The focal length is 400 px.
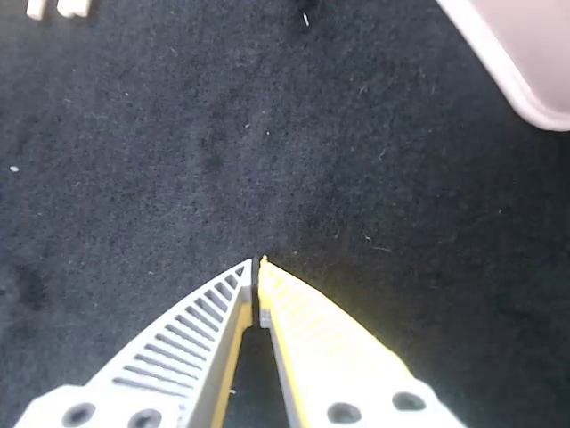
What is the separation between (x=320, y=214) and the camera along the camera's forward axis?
0.139 metres

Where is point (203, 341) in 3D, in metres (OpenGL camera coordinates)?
(-0.016, -0.029, -0.089)

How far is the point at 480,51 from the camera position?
0.465 ft

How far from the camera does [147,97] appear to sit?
142 millimetres

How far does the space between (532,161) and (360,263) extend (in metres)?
0.069

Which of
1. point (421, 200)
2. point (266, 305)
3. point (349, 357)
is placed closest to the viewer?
point (349, 357)

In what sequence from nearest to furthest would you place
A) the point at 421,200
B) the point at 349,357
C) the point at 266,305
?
1. the point at 349,357
2. the point at 266,305
3. the point at 421,200

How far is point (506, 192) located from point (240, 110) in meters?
0.096

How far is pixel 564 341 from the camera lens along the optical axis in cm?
13.6

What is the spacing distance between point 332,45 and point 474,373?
12.1 centimetres

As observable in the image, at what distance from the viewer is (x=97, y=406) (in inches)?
2.71

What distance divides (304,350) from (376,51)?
10.7 cm

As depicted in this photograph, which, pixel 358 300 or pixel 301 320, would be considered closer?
pixel 301 320

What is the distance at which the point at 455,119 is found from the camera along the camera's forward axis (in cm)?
14.1

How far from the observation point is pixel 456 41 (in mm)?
143

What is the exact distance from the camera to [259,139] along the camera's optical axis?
0.462 ft

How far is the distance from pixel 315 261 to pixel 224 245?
3.1 cm

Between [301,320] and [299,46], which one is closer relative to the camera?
[301,320]

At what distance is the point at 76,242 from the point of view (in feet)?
0.453

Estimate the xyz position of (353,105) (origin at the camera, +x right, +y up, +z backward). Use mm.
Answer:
(27, 36, -142)

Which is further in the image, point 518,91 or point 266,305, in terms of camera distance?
point 518,91

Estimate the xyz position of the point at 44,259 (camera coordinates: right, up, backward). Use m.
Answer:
(-0.078, -0.017, -0.138)
